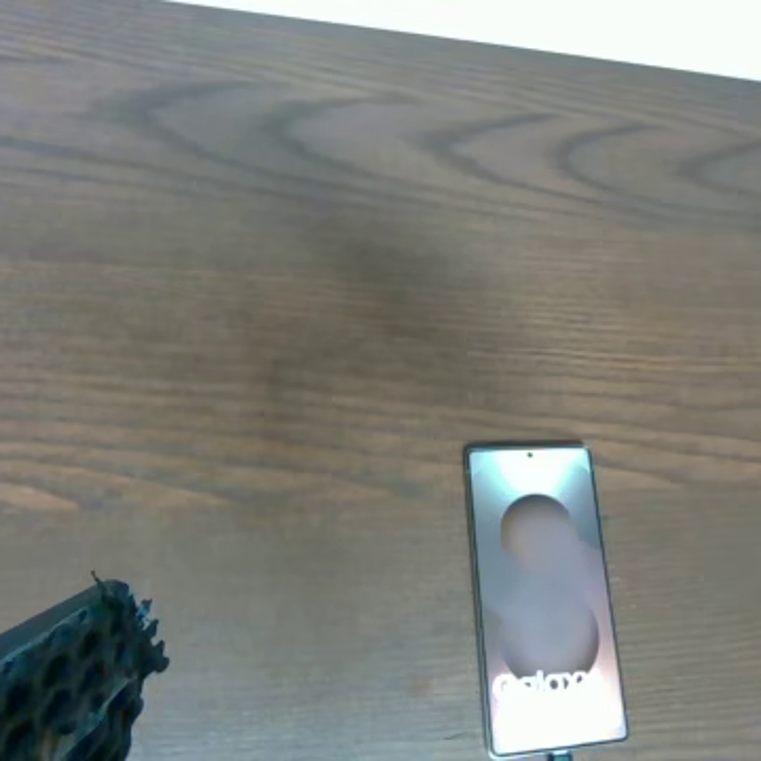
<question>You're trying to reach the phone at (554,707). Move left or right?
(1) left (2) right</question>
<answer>(2) right</answer>
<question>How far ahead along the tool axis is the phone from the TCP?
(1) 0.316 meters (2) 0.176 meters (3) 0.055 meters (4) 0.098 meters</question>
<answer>(2) 0.176 meters</answer>
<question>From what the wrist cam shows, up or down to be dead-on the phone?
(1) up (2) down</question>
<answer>(2) down</answer>
